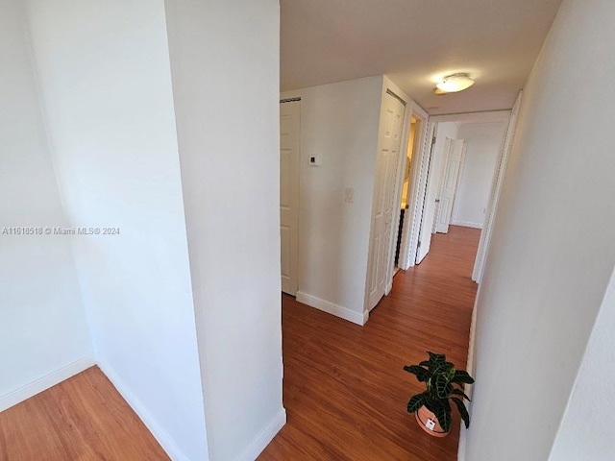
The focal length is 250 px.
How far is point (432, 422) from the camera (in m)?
1.461
